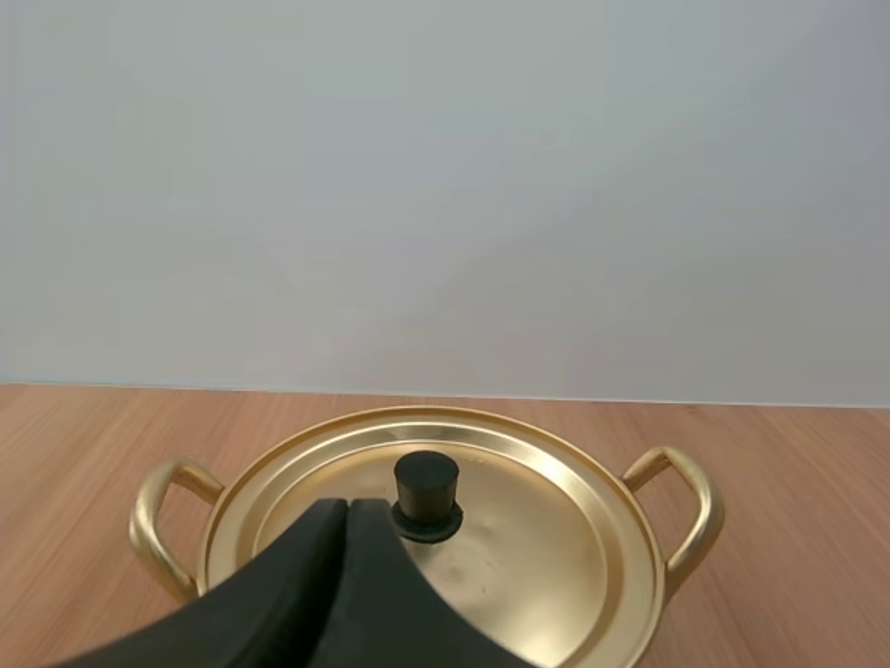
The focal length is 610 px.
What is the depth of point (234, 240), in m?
0.394
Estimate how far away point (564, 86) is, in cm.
34.5
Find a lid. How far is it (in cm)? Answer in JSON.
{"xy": [550, 566], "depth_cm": 21.8}
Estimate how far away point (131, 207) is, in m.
0.384
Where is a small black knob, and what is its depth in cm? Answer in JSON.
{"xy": [425, 513], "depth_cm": 21.8}
